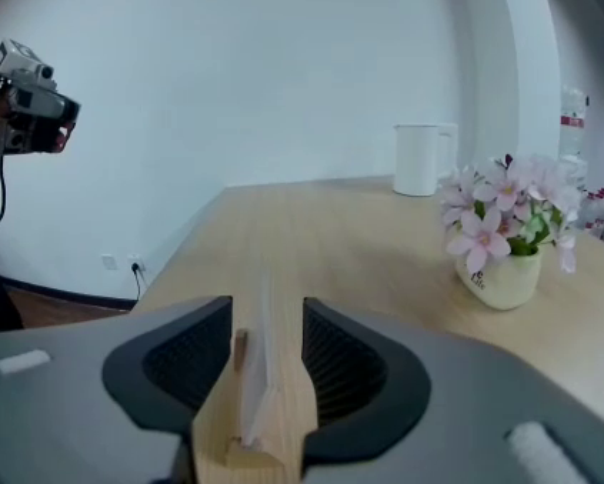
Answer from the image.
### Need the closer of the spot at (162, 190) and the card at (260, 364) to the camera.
the card at (260, 364)

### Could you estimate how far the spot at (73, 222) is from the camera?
83 cm

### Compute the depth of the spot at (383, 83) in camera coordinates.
74 cm

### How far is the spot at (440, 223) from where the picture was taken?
48 cm

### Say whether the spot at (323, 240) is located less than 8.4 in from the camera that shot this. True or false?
false

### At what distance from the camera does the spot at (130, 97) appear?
61 cm

